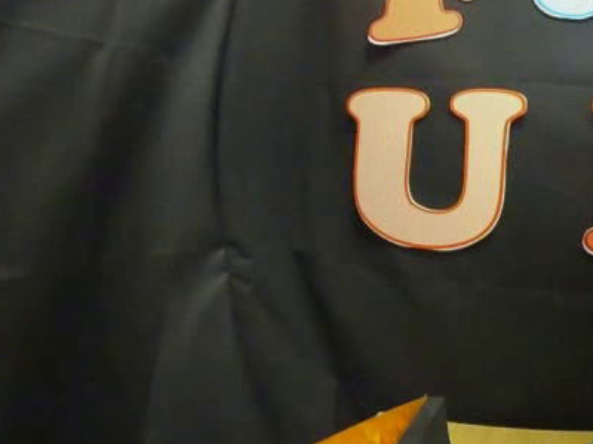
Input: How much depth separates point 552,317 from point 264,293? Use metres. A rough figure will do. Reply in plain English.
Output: Roughly 0.26 m.
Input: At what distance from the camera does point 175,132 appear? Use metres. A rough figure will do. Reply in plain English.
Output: Roughly 0.84 m.
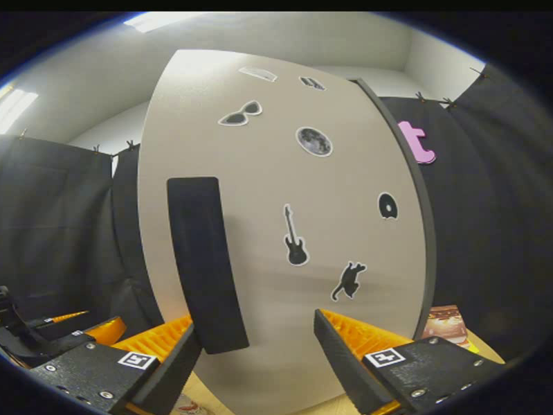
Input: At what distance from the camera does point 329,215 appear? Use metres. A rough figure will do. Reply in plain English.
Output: Roughly 0.19 m.
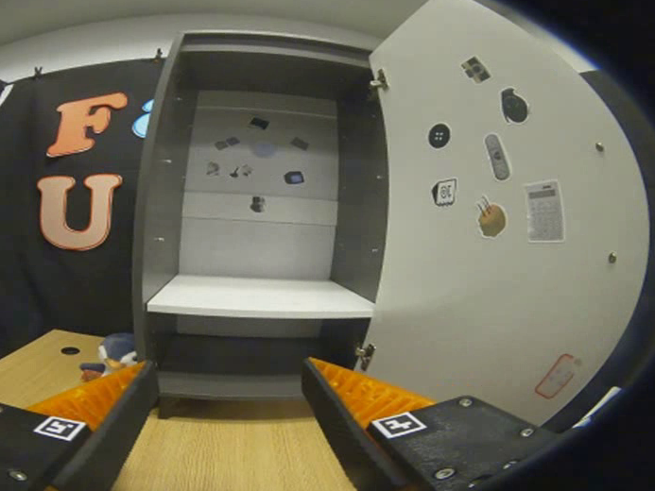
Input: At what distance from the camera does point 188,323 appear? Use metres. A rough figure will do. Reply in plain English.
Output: Roughly 0.67 m.
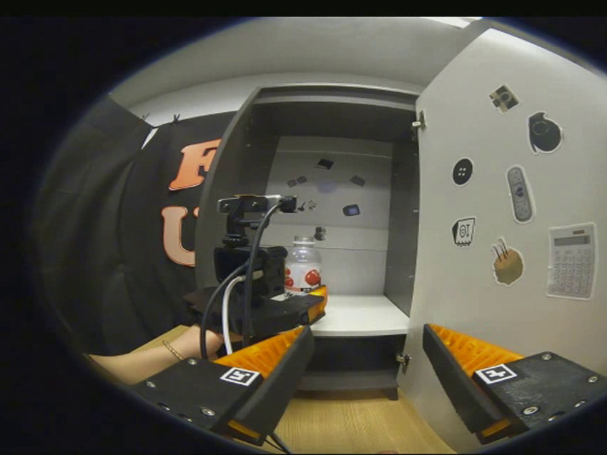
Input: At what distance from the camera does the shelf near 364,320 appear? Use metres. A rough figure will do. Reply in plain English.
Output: Roughly 0.40 m.
